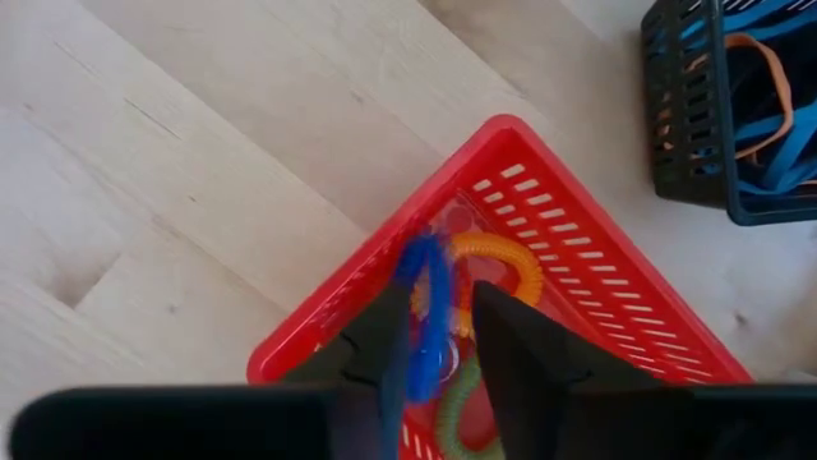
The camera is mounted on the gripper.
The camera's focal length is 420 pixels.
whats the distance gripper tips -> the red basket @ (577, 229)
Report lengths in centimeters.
6.3

